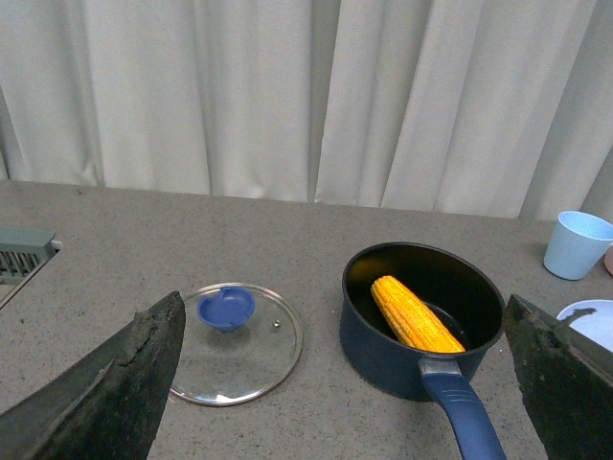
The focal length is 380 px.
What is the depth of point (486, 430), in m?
0.268
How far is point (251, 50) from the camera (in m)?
0.582
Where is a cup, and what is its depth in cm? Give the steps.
Pixel: (581, 237)
Edges: (568, 279), (591, 214)
Size in the image = √((591 - 568)² + (279 - 214)²) = 69 px
Physical size ≈ 10.6 cm
Depth = focal length · physical size / size in the image = 380 · 10.6 / 69 = 58.4 cm
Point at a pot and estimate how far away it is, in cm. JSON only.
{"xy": [450, 285], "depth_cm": 46.3}
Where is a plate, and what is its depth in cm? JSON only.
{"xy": [592, 321], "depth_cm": 48.9}
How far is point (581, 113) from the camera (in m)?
0.633
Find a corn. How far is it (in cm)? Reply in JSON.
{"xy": [414, 323], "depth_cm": 39.6}
